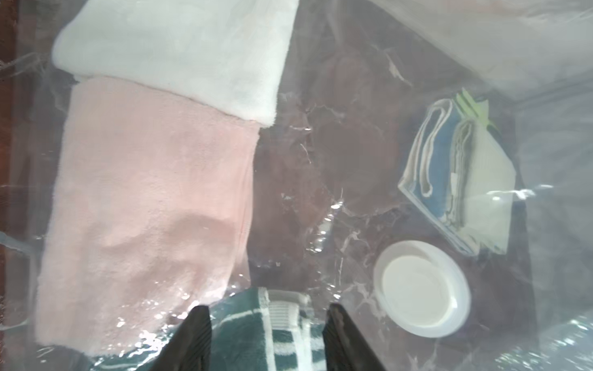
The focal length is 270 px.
> How much deeper does point [412, 148] sit in the image than the pink towel at [149, 196]? [centimeters] Tell me briefly.
Estimated 26.7 centimeters.
> What depth does the camera see point [383, 314] at? [centimeters] Tell me briefly.
Point [383, 314] sits about 39.3 centimeters away.
> distance camera point [359, 242]
[centimeters] Tell me briefly.
Maybe 38.3 centimeters.
> Of point [58, 103] and point [567, 146], is the latter farther from the camera?
Yes
> How far does the camera sit from point [327, 83]? [centimeters] Tell me briefly.
It's about 38.1 centimeters away.
> What's the z-distance of point [195, 346] from the camera? [centimeters] Tell me briefly.
Depth: 7.9 centimeters.
> How far is point [195, 346] from the pink towel at [149, 196]? [centimeters] Tell me briefly.
About 13.4 centimeters apart.
